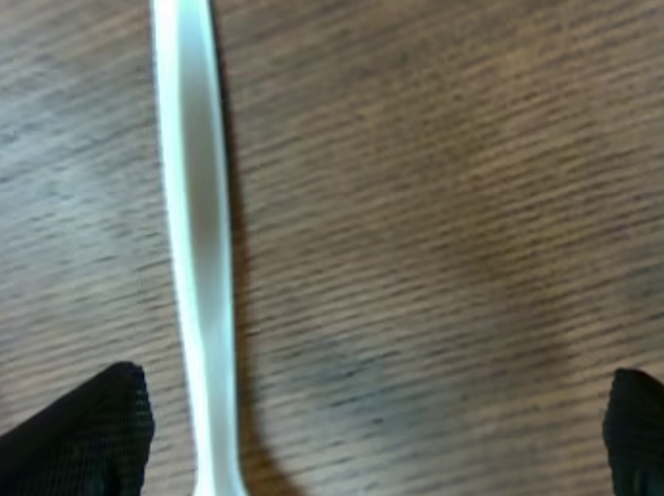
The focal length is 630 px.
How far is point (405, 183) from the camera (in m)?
0.106
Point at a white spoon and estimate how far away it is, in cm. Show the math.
Pixel: (183, 43)
Opposite edges: (168, 217), (227, 213)
Size in pixels = sqrt((227 - 168)^2 + (217 - 213)^2) = 59 px
Actual size ≈ 1.1 cm
Depth = focal length * actual size / size in pixels = 630 * 1.1 / 59 = 11.7 cm
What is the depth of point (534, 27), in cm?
9.9
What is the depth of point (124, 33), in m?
0.108
